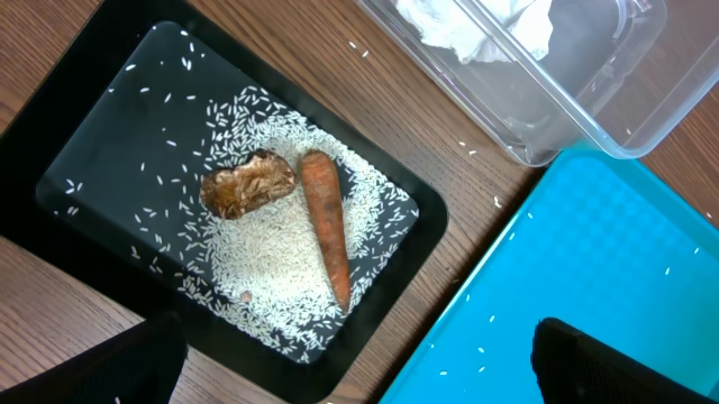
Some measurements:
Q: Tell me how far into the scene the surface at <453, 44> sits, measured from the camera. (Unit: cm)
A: 27.7 cm.
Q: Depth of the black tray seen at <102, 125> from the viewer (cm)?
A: 26.1 cm.
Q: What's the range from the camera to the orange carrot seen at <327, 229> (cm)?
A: 26.7 cm.
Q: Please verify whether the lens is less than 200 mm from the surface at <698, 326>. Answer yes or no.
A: No.
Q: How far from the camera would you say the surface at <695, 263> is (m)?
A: 0.346 m.
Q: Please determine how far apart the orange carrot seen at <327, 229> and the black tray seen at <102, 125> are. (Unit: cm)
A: 17.9 cm.
